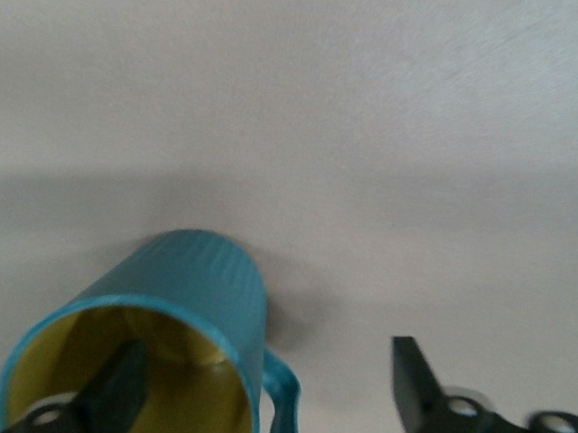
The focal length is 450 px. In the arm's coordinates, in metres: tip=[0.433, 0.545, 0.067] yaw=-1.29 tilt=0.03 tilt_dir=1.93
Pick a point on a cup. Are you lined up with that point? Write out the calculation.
Cup: at (186, 296)
Going straight down, the gripper lands at: (269, 348)
Offset right in the picture ≈ -0.026 m
Offset up in the picture ≈ 0.025 m
Picture right, in the arm's axes = (cos(yaw), sin(yaw)) = (cos(-1.29), sin(-1.29)) = (0.277, -0.961)
Picture up, in the arm's axes = (-sin(yaw), cos(yaw)) = (0.961, 0.277)
Move = offset right × picture right + offset up × picture up = -0.026 × (0.277, -0.961) + 0.025 × (0.961, 0.277) = (0.017, 0.032) m
New position = tip + move = (0.433, 0.545) + (0.017, 0.032) = (0.450, 0.577) m
Distance to move = √(0.017² + 0.032²) = 0.036 m
Lined up (within 0.02 m)? 0.036 ≥ 0.02, so no
